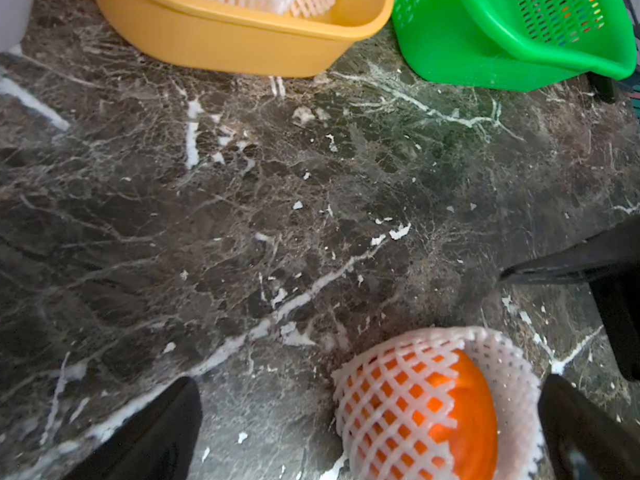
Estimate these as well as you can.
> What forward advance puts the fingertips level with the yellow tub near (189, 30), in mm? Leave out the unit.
109
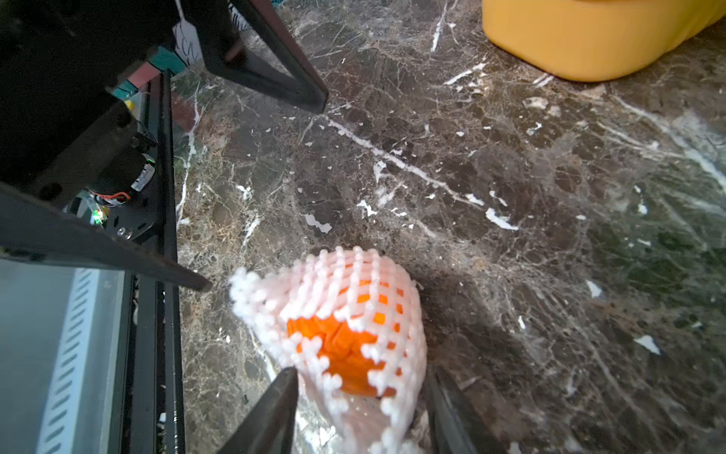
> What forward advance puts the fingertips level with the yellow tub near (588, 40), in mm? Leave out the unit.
136
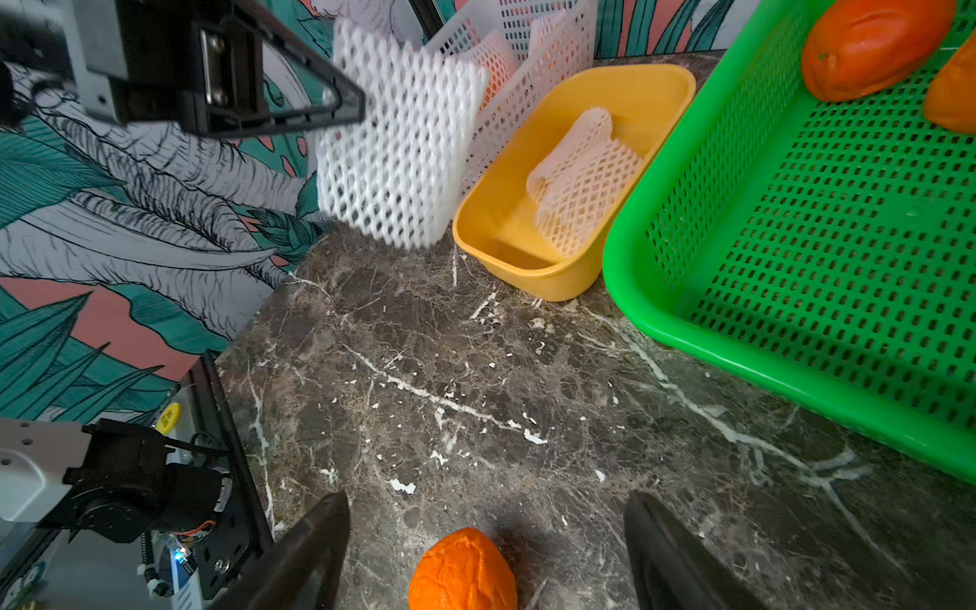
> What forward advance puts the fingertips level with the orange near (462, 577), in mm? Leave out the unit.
56
